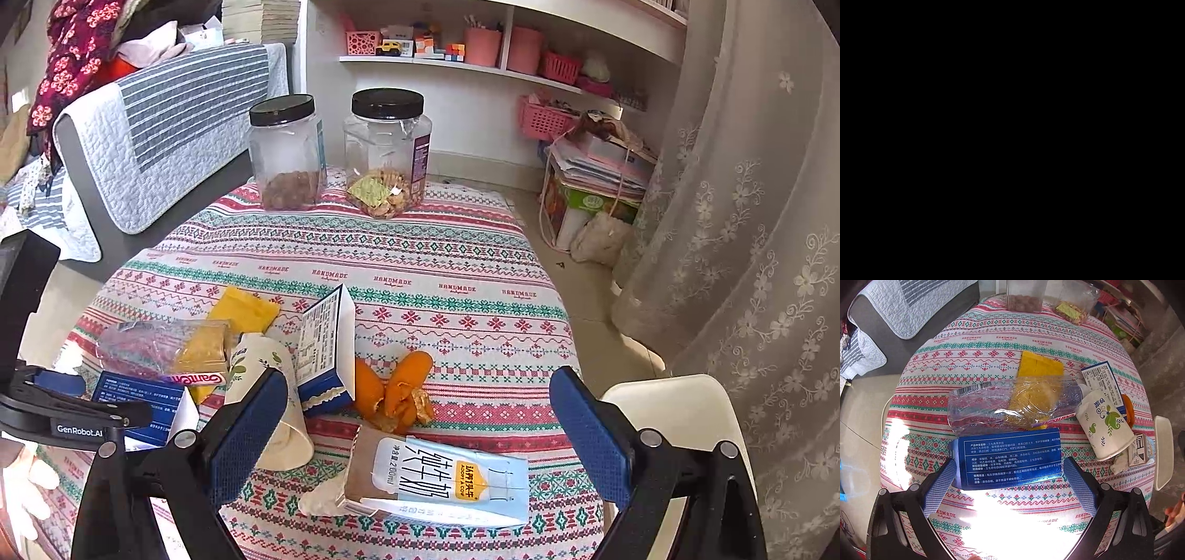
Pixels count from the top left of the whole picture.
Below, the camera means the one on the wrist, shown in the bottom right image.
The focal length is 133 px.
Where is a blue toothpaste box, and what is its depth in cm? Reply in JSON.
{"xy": [1010, 456], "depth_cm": 12.9}
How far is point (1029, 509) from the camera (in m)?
0.149
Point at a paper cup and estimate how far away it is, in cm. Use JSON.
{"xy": [1105, 428], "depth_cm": 12.4}
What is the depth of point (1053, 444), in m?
0.136
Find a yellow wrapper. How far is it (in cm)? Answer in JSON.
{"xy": [1040, 366], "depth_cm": 20.3}
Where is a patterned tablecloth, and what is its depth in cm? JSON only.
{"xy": [991, 345], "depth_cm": 21.8}
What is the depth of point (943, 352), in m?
0.207
